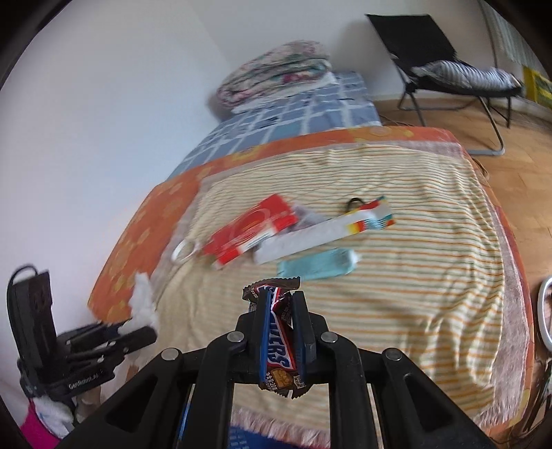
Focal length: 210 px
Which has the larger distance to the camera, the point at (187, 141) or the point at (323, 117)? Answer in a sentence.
The point at (187, 141) sits farther back.
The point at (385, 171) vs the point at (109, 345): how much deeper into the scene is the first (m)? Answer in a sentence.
The point at (385, 171) sits 0.203 m further back.
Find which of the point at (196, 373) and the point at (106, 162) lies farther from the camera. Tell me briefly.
The point at (106, 162).
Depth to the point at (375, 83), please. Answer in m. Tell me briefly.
1.203 m, roughly.
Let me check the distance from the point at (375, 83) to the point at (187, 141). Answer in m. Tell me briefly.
Just about 1.470 m.
